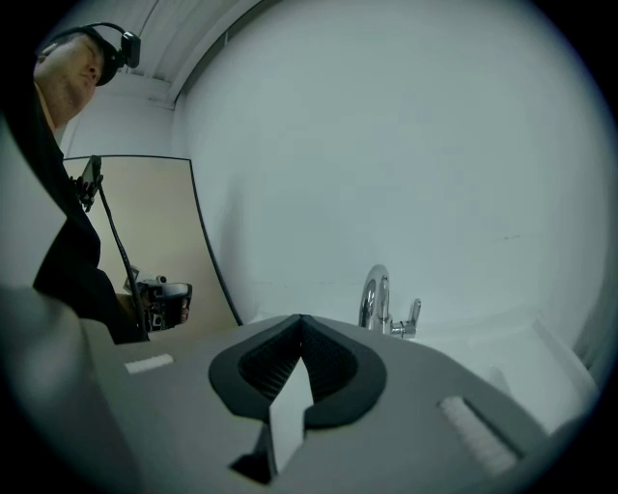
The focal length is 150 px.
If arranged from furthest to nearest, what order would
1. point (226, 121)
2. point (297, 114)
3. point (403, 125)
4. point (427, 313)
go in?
1. point (226, 121)
2. point (297, 114)
3. point (427, 313)
4. point (403, 125)

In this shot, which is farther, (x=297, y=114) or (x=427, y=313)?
(x=297, y=114)

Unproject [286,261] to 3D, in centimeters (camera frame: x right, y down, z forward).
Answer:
(-6.8, 6.0, 50.3)

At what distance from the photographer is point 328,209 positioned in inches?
15.46

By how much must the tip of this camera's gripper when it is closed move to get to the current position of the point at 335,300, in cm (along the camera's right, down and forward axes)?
(9.9, 12.1, 32.7)

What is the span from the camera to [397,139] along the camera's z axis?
0.269 m

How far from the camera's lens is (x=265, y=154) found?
466 mm

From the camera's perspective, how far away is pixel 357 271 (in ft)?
1.255

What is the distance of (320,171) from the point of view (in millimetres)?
383

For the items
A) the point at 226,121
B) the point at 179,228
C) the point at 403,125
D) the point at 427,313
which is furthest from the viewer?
the point at 179,228

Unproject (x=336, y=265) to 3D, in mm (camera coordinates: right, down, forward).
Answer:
(88, 61, 411)

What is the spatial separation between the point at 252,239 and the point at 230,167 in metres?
0.352

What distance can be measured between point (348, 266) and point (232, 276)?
0.599 m

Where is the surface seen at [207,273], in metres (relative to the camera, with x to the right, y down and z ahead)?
(-0.551, 0.161, 0.720)

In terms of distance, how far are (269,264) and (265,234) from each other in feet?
0.379

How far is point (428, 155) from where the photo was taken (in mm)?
243

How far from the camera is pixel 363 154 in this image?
31.8 centimetres

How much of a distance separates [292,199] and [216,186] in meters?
0.481

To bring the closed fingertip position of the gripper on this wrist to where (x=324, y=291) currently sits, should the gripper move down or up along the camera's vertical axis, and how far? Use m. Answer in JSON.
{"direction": "down", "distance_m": 0.096}

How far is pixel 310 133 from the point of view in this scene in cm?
37.2

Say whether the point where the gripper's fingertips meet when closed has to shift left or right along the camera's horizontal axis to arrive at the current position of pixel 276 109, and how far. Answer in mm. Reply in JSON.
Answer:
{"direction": "left", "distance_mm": 98}

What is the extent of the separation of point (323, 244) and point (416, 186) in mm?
280

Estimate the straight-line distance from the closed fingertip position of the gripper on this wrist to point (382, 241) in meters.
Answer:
0.309

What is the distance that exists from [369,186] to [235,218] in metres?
0.547

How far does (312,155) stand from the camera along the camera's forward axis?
0.384m

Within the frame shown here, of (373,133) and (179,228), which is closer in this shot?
(373,133)
